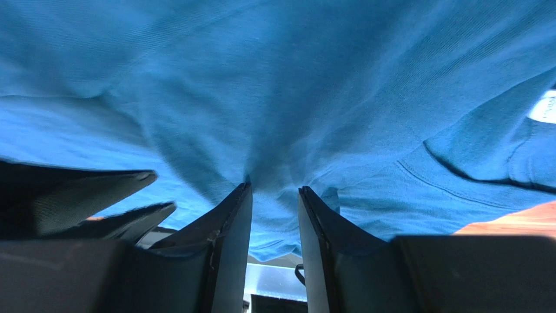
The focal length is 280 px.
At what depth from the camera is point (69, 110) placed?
159 millimetres

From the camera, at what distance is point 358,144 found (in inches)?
5.43

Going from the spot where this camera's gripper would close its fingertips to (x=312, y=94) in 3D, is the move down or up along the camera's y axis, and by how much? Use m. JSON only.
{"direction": "up", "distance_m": 0.044}

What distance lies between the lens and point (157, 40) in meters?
0.112

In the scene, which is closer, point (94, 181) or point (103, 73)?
point (103, 73)

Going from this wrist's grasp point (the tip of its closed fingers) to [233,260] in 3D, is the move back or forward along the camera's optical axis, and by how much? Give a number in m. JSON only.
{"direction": "back", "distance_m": 0.061}

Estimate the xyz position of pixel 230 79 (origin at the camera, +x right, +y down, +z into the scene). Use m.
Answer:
(-0.019, -0.033, 0.122)

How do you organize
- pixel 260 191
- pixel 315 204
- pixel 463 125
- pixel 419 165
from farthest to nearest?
pixel 260 191
pixel 419 165
pixel 463 125
pixel 315 204

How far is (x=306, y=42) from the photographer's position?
0.104 metres

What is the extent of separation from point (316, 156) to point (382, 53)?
0.215ft

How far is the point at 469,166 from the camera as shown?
15.0 centimetres

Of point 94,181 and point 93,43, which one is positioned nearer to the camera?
point 93,43

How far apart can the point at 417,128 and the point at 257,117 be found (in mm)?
75

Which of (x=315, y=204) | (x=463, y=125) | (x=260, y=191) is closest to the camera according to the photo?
(x=315, y=204)

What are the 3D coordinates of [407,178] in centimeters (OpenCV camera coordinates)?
(7.8, 1.3, 16.4)

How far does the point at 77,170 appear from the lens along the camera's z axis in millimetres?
164

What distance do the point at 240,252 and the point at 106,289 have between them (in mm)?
77

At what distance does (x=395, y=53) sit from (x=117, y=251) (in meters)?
0.104

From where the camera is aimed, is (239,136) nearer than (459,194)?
Yes

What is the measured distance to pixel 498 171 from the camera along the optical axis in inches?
5.99

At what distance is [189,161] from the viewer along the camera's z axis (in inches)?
6.79

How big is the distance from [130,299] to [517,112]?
15.0 cm

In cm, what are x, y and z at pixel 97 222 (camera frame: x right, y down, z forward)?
(-9.8, 3.7, 15.5)

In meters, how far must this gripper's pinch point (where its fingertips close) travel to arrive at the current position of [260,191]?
0.036

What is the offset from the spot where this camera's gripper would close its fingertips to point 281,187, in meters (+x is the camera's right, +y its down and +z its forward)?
(0.005, 0.003, 0.029)

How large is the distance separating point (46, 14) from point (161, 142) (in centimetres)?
7.5

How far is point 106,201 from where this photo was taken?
0.633 ft
